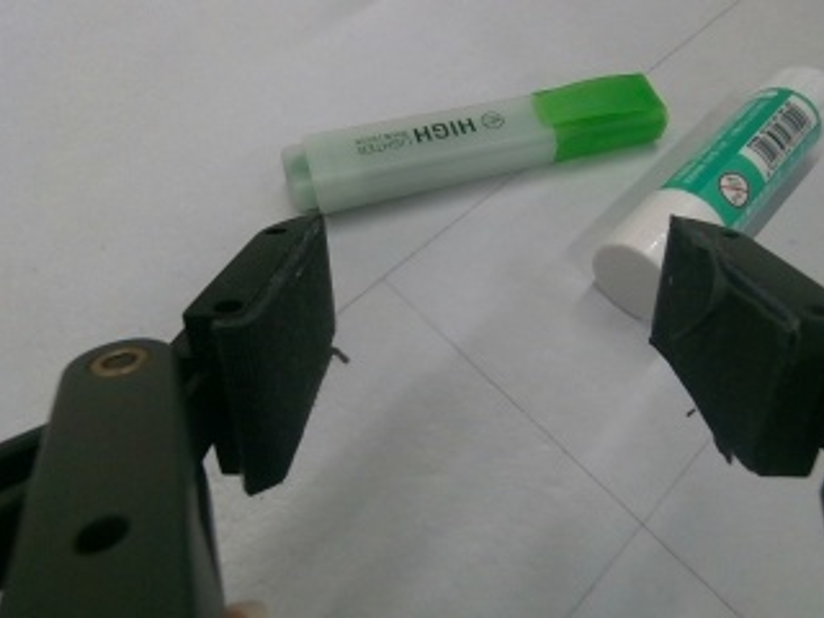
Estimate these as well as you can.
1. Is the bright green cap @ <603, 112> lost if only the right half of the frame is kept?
no
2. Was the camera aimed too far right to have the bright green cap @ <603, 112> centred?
no
